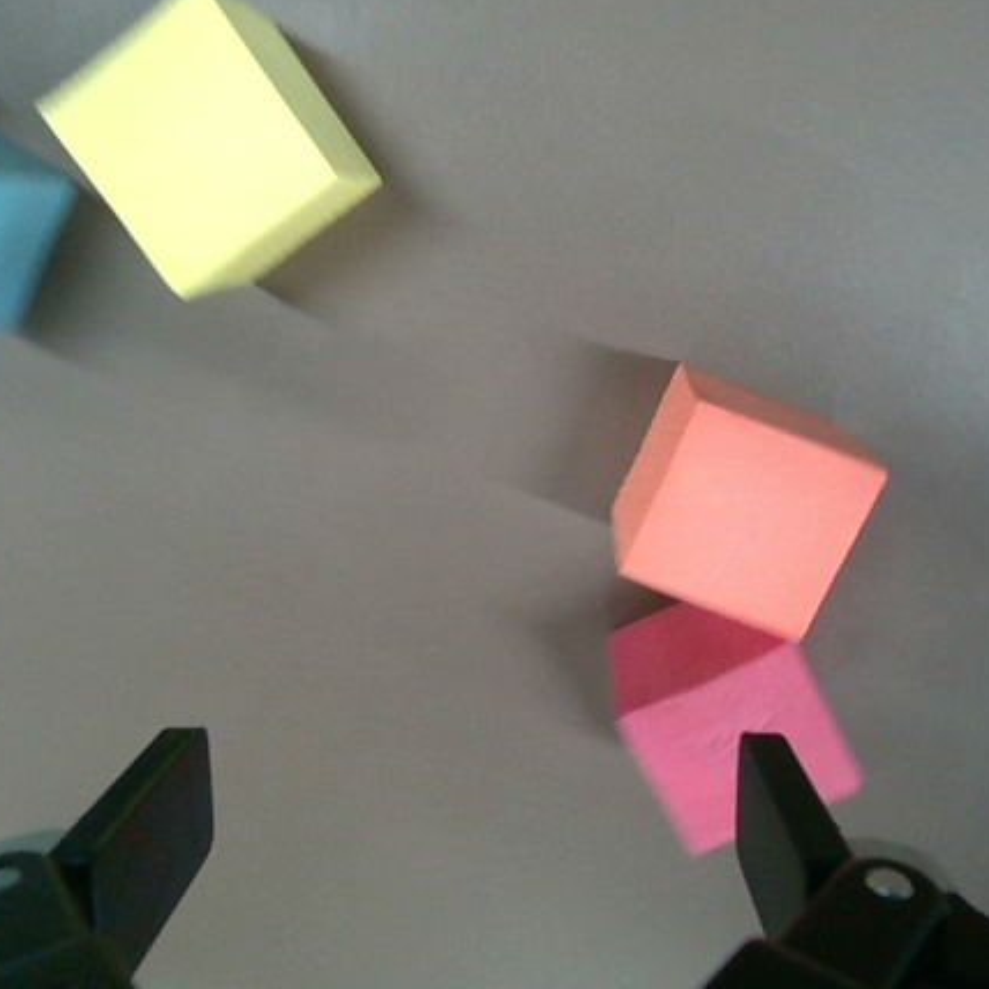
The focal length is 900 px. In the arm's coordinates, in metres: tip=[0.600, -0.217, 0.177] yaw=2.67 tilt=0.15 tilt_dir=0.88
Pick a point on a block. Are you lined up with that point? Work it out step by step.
Block: at (195, 123)
Spot straight below the gripper: (516, 501)
Offset right in the image ≈ -0.082 m
Offset up in the image ≈ 0.129 m
Image right, in the arm's axes = (cos(yaw), sin(yaw)) = (cos(2.67), sin(2.67)) = (-0.891, 0.454)
Image up, in the arm's axes = (-sin(yaw), cos(yaw)) = (-0.454, -0.891)
Move = offset right · image right + offset up · image up = -0.082 · (-0.891, 0.454) + 0.129 · (-0.454, -0.891) = (0.014, -0.152) m
New position = tip + move = (0.600, -0.217) + (0.014, -0.152) = (0.614, -0.369) m
Distance to move = √(0.014² + (-0.152)²) = 0.153 m
Lined up (within 0.02 m)? 0.153 ≥ 0.02, so no
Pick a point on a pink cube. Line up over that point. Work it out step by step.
Pink cube: at (699, 678)
Spot straight below the gripper: (516, 501)
Offset right in the image ≈ 0.061 m
Offset up in the image ≈ -0.044 m
Image right, in the arm's axes = (cos(yaw), sin(yaw)) = (cos(2.67), sin(2.67)) = (-0.891, 0.454)
Image up, in the arm's axes = (-sin(yaw), cos(yaw)) = (-0.454, -0.891)
Move = offset right · image right + offset up · image up = 0.061 · (-0.891, 0.454) + (-0.044) · (-0.454, -0.891) = (-0.034, 0.067) m
New position = tip + move = (0.600, -0.217) + (-0.034, 0.067) = (0.566, -0.150) m
Distance to move = √((-0.034)² + 0.067²) = 0.075 m
Lined up before the move (within 0.02 m)? 0.075 ≥ 0.02, so no
